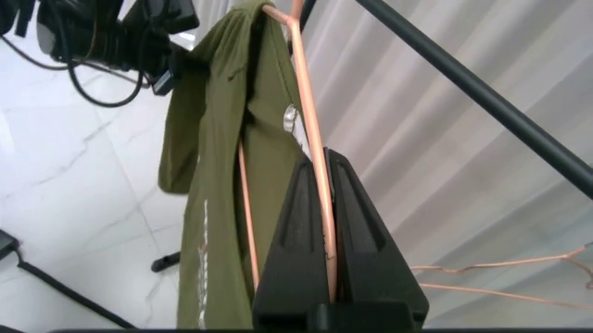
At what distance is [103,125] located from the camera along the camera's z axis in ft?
4.91

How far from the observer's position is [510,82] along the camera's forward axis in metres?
0.93

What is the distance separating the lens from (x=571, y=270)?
91.3cm

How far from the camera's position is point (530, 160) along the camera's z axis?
0.91 metres

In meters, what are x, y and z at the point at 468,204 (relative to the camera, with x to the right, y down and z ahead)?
(0.640, 0.148, 1.093)

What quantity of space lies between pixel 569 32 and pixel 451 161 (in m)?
0.49

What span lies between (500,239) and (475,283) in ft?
0.70

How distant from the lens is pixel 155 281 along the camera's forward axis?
3.724 feet

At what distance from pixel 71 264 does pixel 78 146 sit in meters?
0.57

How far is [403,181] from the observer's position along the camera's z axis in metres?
1.28

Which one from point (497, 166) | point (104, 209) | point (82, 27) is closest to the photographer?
point (82, 27)

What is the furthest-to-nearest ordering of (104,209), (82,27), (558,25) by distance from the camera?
(104,209), (558,25), (82,27)

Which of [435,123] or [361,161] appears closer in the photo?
[435,123]

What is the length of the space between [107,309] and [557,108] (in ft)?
5.05

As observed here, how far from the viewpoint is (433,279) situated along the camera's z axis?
1.25 m

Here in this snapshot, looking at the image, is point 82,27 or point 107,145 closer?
point 82,27

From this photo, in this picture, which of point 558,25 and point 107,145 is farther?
point 107,145

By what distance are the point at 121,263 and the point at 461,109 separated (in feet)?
4.46

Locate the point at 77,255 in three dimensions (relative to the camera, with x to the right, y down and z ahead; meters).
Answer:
(-0.769, 0.326, 1.058)

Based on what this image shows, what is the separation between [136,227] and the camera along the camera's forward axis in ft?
4.08

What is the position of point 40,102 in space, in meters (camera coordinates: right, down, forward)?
(-1.207, -0.298, 1.419)

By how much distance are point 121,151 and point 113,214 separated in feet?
1.16

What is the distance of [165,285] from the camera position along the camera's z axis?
1.14m
